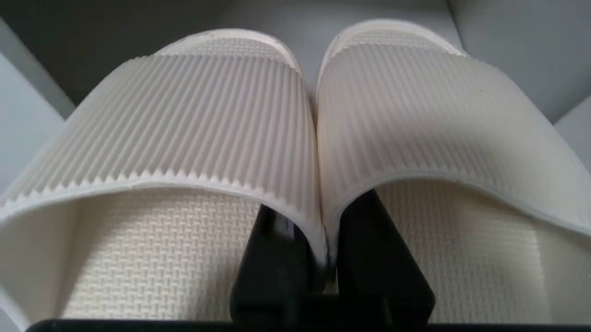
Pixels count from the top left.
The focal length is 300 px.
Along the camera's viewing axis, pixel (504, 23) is 8 inches out.
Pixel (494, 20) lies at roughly 8 inches from the camera.
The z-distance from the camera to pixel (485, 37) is 9 inches.
